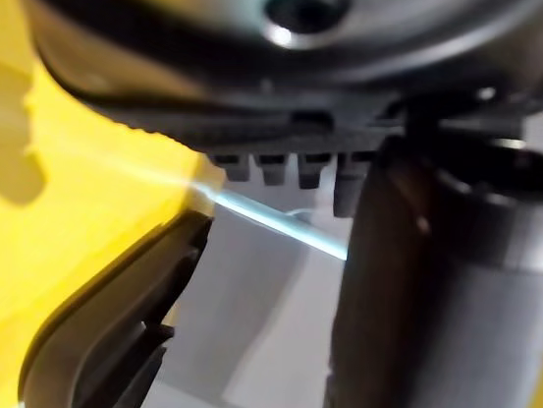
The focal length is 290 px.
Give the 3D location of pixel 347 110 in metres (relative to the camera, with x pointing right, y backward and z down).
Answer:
(0.014, -0.053, -0.017)

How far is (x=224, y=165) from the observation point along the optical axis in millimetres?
117

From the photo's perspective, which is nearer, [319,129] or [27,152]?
[319,129]

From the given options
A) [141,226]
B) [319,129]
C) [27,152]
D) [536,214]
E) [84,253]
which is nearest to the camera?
[536,214]

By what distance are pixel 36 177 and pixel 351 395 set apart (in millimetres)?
177

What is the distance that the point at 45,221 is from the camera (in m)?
0.180

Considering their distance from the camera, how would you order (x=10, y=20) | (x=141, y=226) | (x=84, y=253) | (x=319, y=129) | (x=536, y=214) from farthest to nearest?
(x=141, y=226), (x=84, y=253), (x=10, y=20), (x=319, y=129), (x=536, y=214)

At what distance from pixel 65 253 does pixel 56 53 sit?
20.4 cm

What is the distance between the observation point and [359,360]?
0.066 meters

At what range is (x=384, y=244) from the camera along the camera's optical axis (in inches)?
2.31

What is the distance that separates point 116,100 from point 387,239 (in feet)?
0.191

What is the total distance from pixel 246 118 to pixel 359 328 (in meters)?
0.053

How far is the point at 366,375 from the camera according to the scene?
63 millimetres

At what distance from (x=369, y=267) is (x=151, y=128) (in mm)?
56

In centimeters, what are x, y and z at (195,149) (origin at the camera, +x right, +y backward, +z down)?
(-1.9, -7.8, -1.4)

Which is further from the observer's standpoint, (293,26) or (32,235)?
(32,235)

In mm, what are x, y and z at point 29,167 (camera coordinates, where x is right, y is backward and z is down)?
(-119, -152, -18)

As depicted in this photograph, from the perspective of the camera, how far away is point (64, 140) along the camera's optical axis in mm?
168

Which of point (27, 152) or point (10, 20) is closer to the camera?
point (10, 20)

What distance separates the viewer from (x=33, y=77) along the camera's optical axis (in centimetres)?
13.2

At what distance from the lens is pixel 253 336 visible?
2.613ft

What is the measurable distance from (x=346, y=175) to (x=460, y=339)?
8.5 centimetres

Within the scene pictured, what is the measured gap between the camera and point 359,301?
6.7 centimetres
